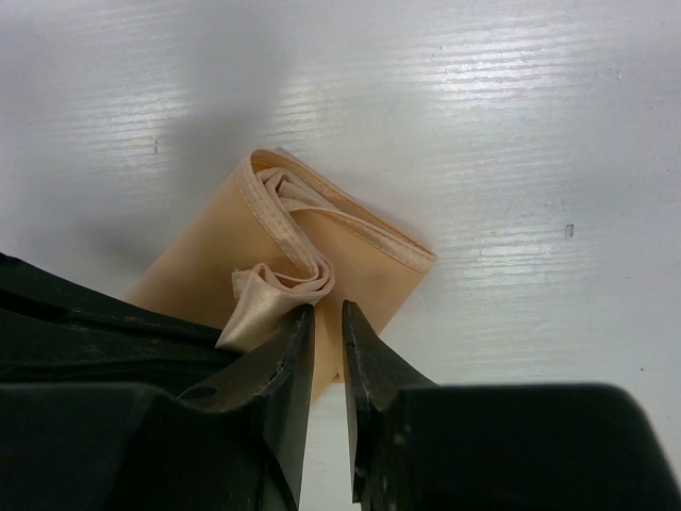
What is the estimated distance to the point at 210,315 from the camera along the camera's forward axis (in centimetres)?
16.2

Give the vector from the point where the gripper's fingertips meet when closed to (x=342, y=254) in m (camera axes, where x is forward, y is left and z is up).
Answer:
(0.012, -0.005, 0.021)

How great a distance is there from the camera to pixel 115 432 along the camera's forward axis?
0.104 feet

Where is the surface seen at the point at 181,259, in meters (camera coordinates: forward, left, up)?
(0.160, 0.062, 0.000)

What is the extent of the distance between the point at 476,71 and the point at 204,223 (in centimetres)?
11.2

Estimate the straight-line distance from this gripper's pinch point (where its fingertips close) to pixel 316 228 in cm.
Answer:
3.2

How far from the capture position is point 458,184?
160 millimetres

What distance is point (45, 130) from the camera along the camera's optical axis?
6.71 inches

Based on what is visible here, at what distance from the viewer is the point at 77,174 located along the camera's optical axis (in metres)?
0.175

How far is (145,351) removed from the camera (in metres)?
0.112

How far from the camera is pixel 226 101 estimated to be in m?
0.159

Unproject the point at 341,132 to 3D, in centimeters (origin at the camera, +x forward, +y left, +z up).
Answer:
(15.8, 0.1, 4.7)

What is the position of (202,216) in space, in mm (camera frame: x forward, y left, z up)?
(157, 52, 16)

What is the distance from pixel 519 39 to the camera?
0.142 m

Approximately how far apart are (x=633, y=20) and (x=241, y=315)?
6.32 inches

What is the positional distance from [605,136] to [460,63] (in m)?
0.058

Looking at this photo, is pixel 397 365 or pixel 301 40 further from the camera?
pixel 301 40

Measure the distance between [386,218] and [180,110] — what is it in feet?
0.297

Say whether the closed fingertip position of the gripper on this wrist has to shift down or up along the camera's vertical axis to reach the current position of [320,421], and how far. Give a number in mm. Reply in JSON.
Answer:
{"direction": "down", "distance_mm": 58}

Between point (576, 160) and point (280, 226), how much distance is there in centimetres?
11.0

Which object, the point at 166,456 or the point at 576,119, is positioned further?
the point at 576,119

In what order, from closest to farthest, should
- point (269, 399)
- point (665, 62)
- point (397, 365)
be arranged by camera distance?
point (269, 399) → point (397, 365) → point (665, 62)

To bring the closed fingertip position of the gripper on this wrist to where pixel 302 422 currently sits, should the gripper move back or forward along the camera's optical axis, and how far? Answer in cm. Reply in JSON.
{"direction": "back", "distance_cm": 4.0}

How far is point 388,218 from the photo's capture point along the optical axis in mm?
166

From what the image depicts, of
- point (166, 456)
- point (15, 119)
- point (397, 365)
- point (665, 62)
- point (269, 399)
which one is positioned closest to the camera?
point (166, 456)

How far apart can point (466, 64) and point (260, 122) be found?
7.8 centimetres

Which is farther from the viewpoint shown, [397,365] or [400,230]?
[400,230]
